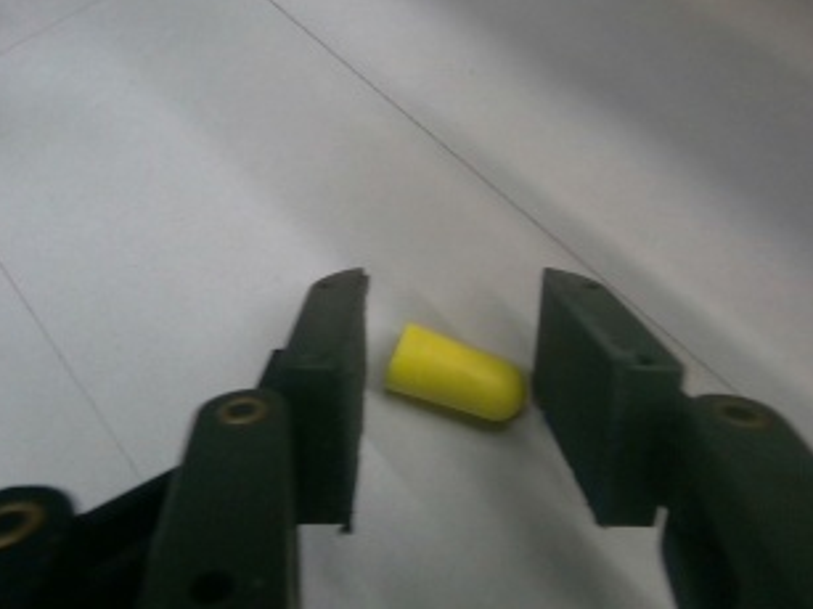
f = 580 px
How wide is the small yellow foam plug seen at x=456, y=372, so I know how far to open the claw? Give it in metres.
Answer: I'd estimate 0.011 metres.
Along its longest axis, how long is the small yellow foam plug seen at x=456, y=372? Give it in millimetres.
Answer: I'd guess 25 millimetres.
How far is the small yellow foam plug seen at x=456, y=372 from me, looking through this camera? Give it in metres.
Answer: It's 0.100 metres away.
